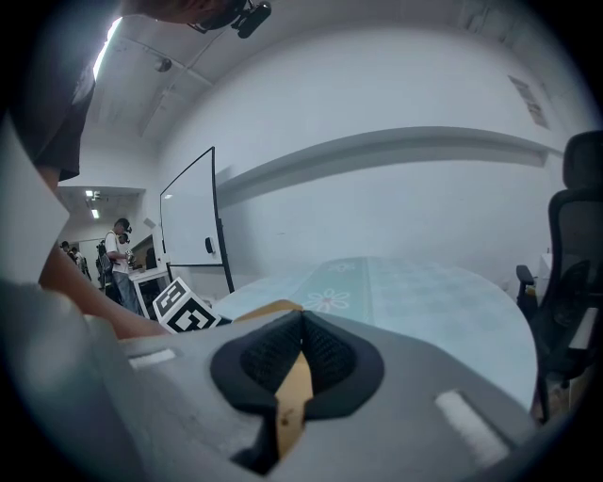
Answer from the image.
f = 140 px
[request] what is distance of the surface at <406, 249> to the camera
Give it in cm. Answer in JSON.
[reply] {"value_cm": 80}
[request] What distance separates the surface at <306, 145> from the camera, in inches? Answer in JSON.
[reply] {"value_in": 31}
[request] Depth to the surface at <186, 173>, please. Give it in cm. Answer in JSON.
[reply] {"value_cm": 103}
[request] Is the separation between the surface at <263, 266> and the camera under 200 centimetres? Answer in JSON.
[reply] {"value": true}
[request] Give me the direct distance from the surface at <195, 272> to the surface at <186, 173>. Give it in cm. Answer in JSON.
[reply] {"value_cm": 126}
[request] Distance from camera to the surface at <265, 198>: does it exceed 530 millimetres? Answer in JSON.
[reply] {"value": true}
